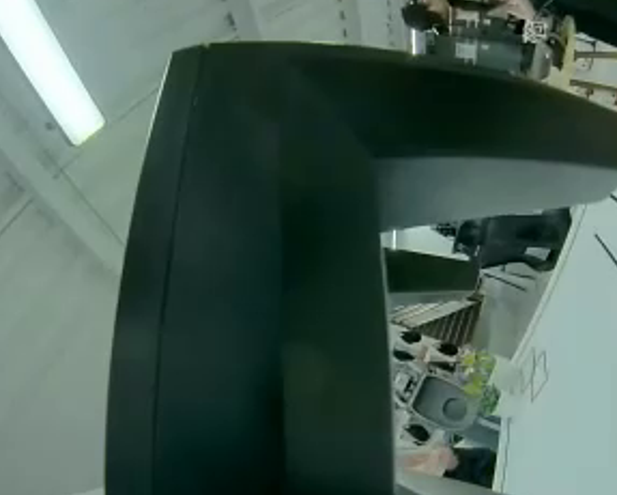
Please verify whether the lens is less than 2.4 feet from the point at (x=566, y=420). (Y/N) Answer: Y
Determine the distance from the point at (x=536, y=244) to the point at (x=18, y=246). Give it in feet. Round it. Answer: ~10 feet
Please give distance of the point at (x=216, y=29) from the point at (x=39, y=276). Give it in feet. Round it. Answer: ~7 feet
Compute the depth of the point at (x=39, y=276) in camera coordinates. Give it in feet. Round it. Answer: ~5 feet
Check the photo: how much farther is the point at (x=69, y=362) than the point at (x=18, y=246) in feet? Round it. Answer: ~1 foot
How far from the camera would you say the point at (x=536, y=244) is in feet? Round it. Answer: ~6 feet
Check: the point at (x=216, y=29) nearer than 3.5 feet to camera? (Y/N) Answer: N
